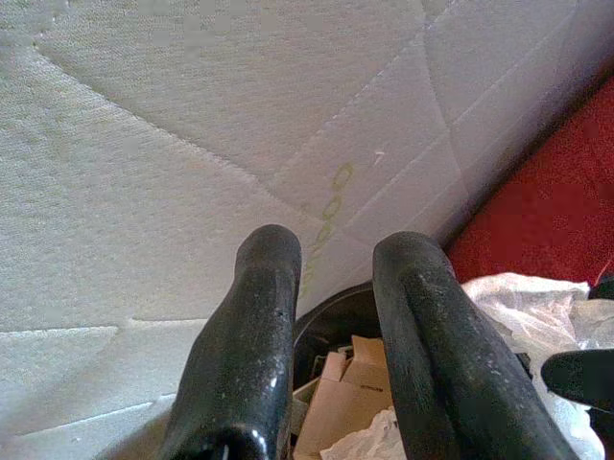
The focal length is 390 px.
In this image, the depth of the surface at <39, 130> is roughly 0.11 metres.
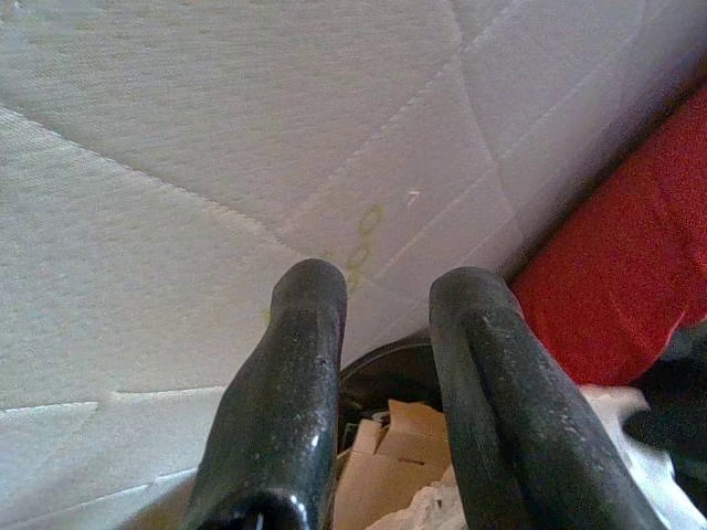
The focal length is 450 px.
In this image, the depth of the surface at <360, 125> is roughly 0.17 metres.
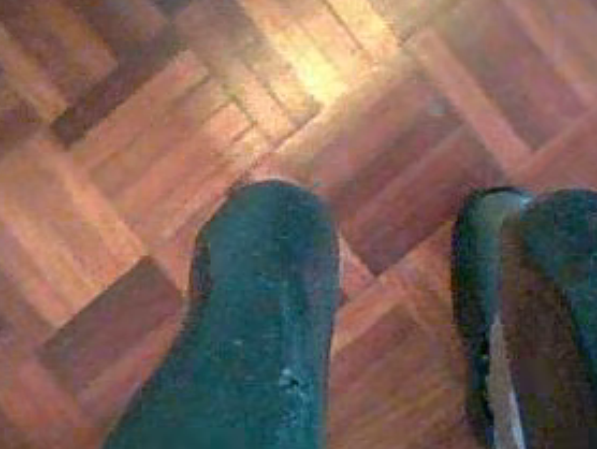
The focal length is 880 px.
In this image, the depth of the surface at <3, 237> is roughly 0.68 metres.
